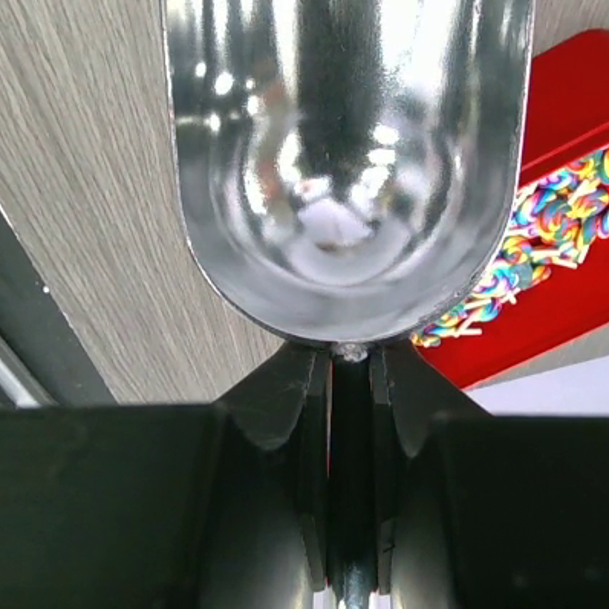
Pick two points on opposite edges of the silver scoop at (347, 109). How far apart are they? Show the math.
Actual size ≈ 6.5 cm
Opposite edges: (172, 109), (522, 109)
Apparent size = 522 − 172 = 350 px
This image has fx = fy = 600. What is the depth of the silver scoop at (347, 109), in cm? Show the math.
Distance = focal length × actual size / apparent size = 600 × 6.5 / 350 = 11.1 cm
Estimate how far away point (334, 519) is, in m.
0.09
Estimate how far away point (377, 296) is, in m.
0.11
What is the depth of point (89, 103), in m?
0.23
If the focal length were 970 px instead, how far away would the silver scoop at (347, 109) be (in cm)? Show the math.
Distance = focal length × actual size / apparent size = 970 × 6.5 / 350 = 18.0 cm
